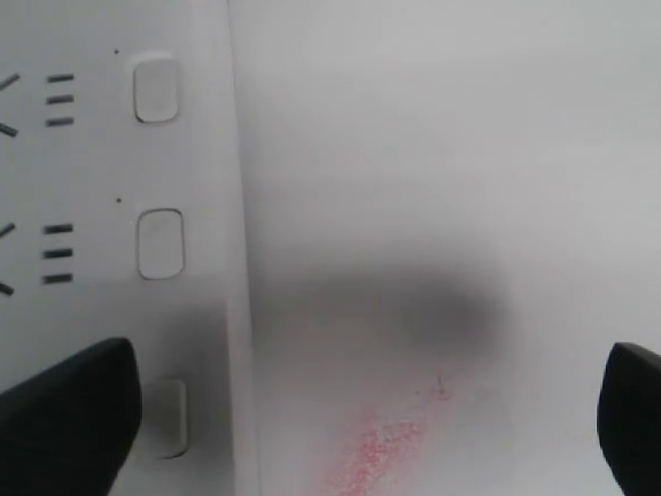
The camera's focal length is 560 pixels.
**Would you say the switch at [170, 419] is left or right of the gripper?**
Left

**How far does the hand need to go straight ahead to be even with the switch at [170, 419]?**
Approx. 10 millimetres

